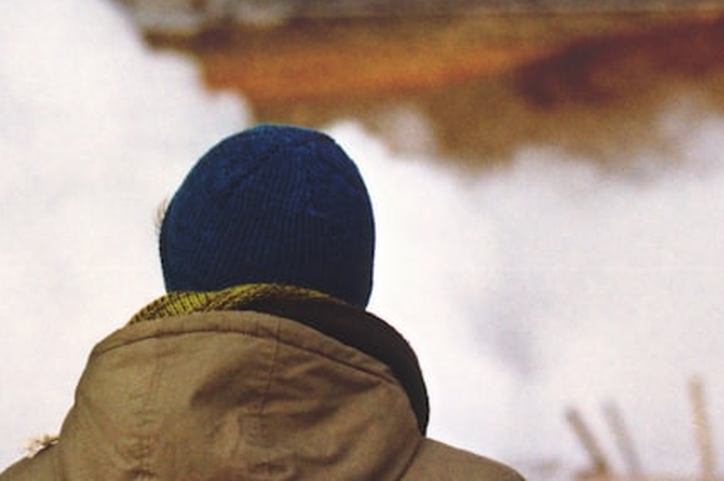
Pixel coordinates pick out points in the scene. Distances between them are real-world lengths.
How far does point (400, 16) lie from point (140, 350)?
8.07 metres

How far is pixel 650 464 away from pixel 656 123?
12.7 feet

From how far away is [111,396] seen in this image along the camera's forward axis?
138 centimetres

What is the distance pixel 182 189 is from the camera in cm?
155

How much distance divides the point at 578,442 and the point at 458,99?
12.5ft

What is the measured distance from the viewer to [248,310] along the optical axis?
1.44 m

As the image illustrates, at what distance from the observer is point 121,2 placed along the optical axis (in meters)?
6.54

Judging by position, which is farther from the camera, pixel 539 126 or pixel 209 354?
pixel 539 126

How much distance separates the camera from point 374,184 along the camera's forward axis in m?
7.41

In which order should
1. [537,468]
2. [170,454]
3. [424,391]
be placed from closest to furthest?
[170,454] < [424,391] < [537,468]

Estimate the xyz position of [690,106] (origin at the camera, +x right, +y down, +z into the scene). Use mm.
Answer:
(2567, -1052, 10572)

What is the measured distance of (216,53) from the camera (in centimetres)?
794

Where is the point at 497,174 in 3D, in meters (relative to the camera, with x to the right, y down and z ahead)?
(0.97, -0.48, 9.82)

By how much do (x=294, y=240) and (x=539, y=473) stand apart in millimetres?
4605

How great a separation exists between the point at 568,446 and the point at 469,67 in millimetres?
4035

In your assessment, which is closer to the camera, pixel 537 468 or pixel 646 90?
pixel 537 468

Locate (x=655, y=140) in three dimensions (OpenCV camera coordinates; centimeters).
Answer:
(224, -77, 1038)

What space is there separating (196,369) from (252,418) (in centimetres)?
7

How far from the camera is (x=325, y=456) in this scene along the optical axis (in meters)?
1.36

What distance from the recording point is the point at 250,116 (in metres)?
8.08

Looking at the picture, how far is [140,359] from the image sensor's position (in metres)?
1.38

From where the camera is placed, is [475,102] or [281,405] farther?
[475,102]

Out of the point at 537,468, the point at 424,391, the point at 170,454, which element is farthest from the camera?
the point at 537,468
